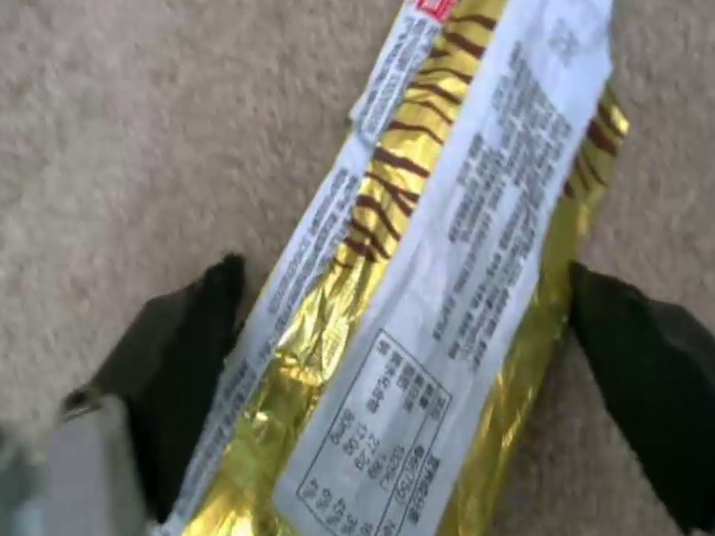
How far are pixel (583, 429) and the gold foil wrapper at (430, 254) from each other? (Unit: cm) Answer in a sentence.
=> The distance separating pixel (583, 429) and the gold foil wrapper at (430, 254) is roughly 5.9 centimetres.
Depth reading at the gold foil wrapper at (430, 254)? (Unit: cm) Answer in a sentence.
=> The gold foil wrapper at (430, 254) has a depth from the camera of 11.1 centimetres.
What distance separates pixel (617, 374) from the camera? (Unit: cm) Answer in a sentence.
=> The distance from the camera to pixel (617, 374) comes out to 10.0 centimetres.
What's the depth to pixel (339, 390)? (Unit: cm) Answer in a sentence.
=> In this image, the depth of pixel (339, 390) is roughly 10.6 centimetres.
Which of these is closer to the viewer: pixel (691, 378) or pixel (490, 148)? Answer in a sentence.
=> Measured from the camera, the closer of pixel (691, 378) and pixel (490, 148) is pixel (691, 378).
